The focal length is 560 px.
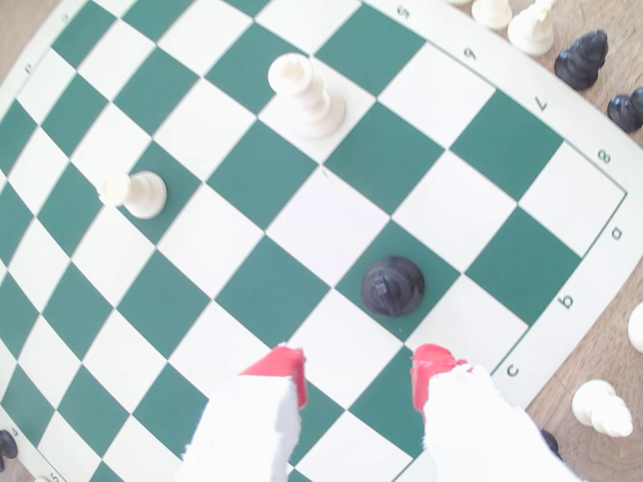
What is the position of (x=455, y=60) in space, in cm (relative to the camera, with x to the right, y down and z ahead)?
(5.8, -8.0, 22.7)

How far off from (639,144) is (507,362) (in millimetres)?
116

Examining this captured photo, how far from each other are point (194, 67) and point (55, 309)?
14.2 cm

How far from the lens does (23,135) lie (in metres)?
0.268

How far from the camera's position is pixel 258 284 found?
232 millimetres

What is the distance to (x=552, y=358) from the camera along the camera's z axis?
20.7 centimetres

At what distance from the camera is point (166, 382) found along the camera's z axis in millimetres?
237

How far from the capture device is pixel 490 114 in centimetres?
22.2

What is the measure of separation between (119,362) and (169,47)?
0.516ft

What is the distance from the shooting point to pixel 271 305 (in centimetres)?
23.1

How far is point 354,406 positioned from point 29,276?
0.185 metres

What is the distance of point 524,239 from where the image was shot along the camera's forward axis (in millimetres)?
214

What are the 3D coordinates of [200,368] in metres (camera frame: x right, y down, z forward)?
(-0.055, 0.056, 0.234)

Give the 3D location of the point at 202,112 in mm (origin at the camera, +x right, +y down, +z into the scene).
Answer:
(-56, -60, 246)

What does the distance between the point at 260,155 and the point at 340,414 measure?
0.116 meters

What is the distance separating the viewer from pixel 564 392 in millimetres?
206

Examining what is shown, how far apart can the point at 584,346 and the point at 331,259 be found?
114 mm

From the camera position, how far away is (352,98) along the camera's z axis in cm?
23.3
